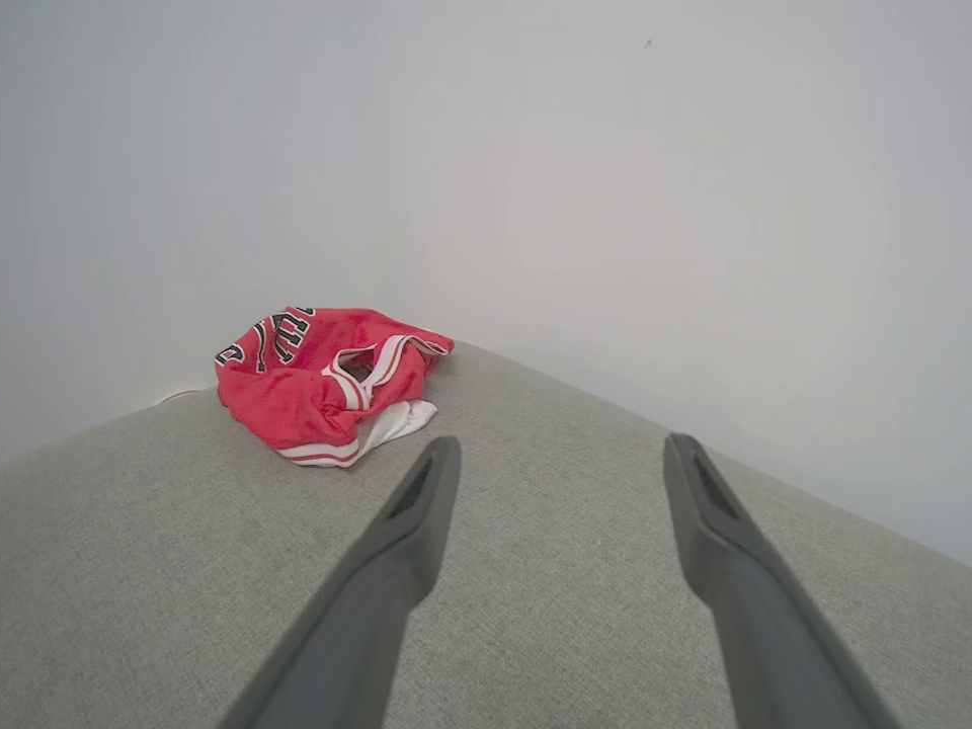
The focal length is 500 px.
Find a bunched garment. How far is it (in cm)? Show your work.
Location: (323, 381)
Edge pixels: (217, 384), (422, 390)
Size in the image = sqrt((422 - 217)**2 + (390 - 384)**2) = 205 px
True size ~ 16.7 cm
Depth = focal length * true size / size in the image = 500 * 16.7 / 205 = 40.7 cm
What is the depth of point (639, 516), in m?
0.355
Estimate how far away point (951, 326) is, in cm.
43.1
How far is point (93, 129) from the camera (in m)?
0.669
